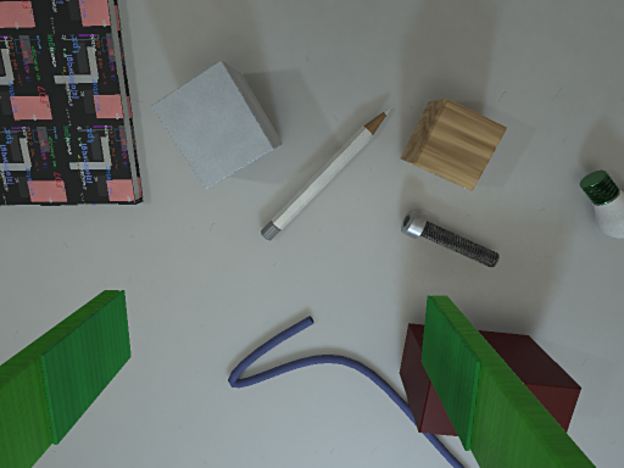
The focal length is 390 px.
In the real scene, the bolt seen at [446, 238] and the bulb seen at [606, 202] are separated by 4.1 inches, point to point.
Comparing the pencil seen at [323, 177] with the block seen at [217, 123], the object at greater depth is the pencil.
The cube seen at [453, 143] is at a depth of 9.0 inches.
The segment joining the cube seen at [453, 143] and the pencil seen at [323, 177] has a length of 3.4 inches.
